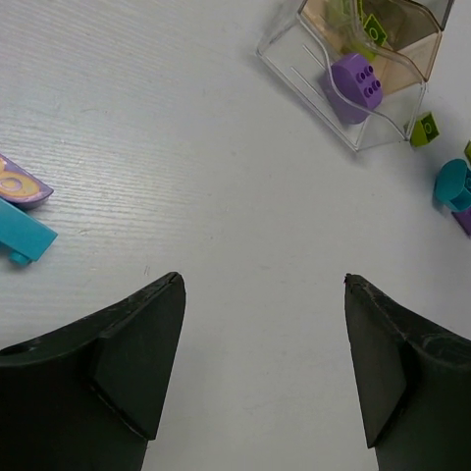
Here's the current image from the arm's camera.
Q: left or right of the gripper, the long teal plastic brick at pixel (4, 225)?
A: Left.
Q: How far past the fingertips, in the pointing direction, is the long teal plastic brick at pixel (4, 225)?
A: Approx. 5.1cm.
